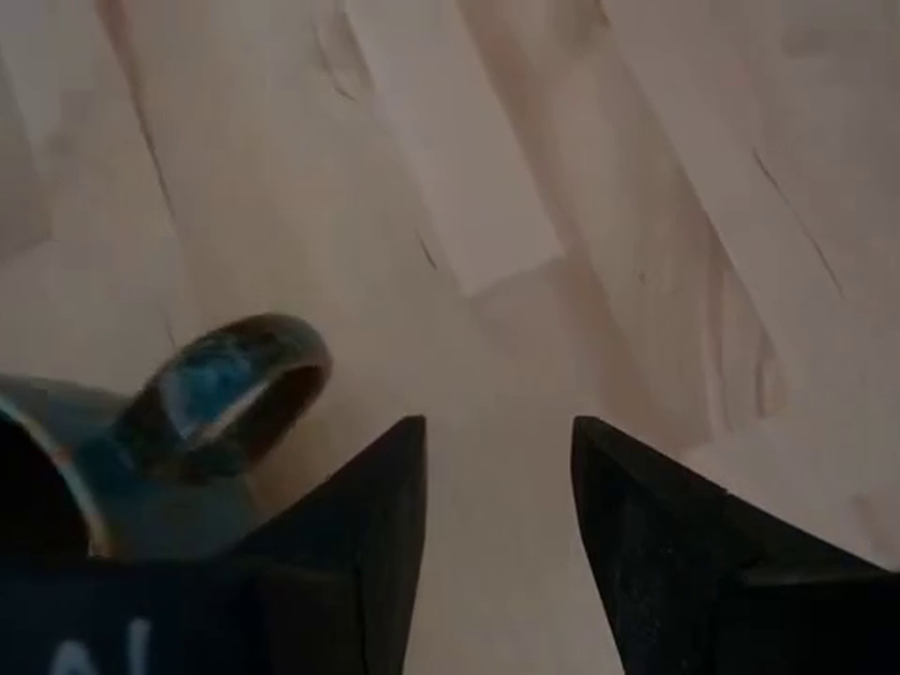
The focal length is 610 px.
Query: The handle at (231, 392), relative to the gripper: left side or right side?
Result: left
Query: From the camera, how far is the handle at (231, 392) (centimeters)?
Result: about 11.7 centimetres
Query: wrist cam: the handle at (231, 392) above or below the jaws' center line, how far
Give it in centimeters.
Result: up: 0.6 centimetres
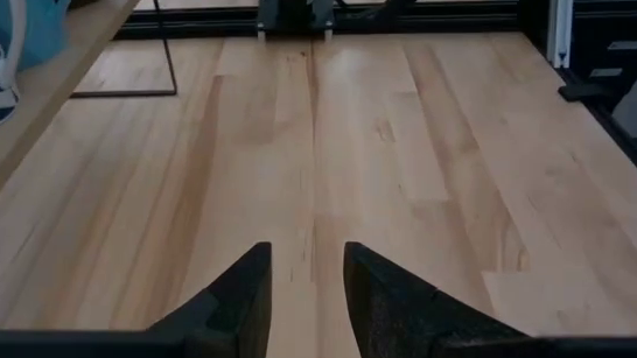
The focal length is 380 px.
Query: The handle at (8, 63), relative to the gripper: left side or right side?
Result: left
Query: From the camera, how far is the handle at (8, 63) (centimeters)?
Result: about 23.0 centimetres
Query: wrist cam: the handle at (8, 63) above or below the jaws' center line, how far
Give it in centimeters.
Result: up: 5.4 centimetres
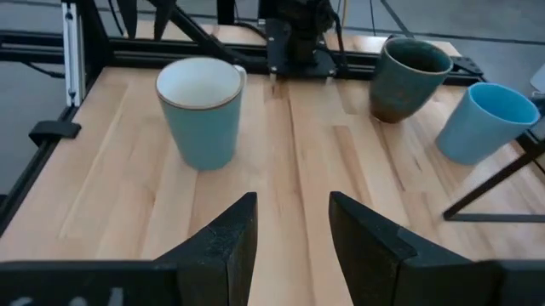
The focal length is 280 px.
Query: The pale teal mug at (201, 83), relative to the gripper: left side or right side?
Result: left
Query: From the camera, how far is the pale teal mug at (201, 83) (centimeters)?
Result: about 30.3 centimetres
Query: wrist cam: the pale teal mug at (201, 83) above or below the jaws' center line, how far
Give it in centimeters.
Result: up: 2.2 centimetres
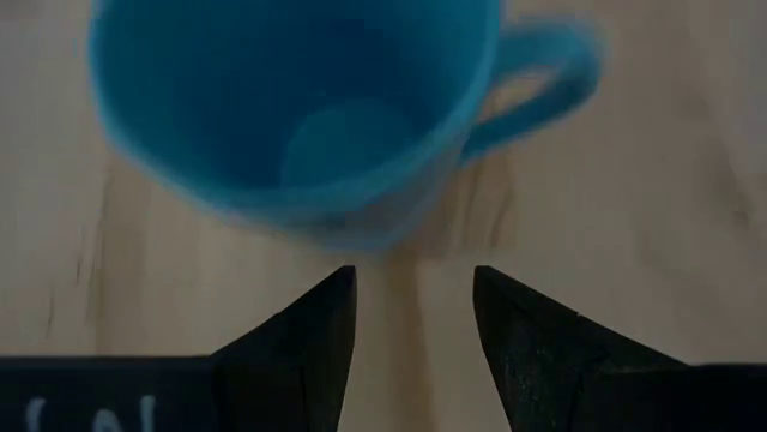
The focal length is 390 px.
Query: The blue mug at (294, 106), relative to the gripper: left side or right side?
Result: left
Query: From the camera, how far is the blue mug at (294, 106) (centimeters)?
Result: about 14.6 centimetres
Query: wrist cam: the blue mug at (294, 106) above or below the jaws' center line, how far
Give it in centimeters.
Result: up: 4.6 centimetres
